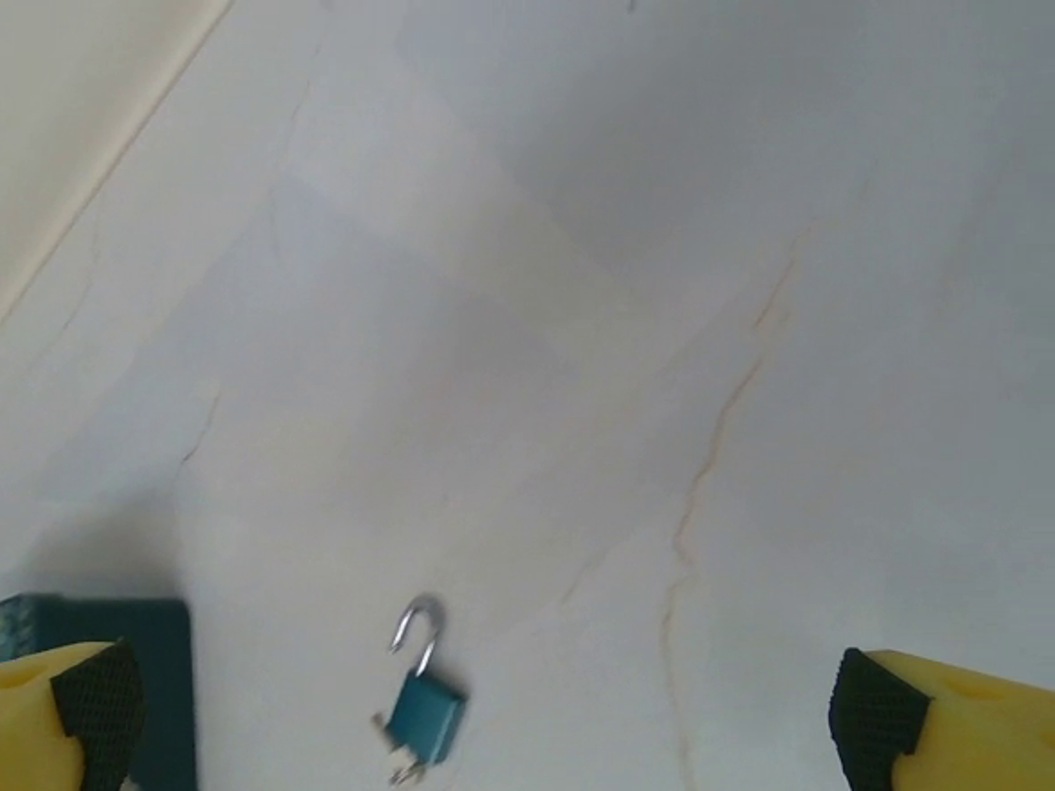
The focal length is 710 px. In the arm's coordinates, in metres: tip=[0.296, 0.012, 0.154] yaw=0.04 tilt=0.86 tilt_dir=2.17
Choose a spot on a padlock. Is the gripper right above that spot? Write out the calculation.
Padlock: at (430, 705)
Going straight down, the gripper lands at: (726, 640)
Error right in the picture ≈ -0.102 m
Error up in the picture ≈ -0.025 m
Picture right, in the arm's axes = (cos(yaw), sin(yaw)) = (cos(0.04), sin(0.04)) = (0.999, 0.040)
Picture up, in the arm's axes = (-sin(yaw), cos(yaw)) = (-0.040, 0.999)
Move = error right · picture right + error up · picture up = -0.102 · (0.999, 0.040) + (-0.025) · (-0.040, 0.999) = (-0.101, -0.029) m
Goal = tip + move = (0.296, 0.012) + (-0.101, -0.029) = (0.195, -0.017) m
Distance to move = √((-0.101)² + (-0.029)²) = 0.105 m
Lined up (within 0.02 m)? 0.105 ≥ 0.02, so no
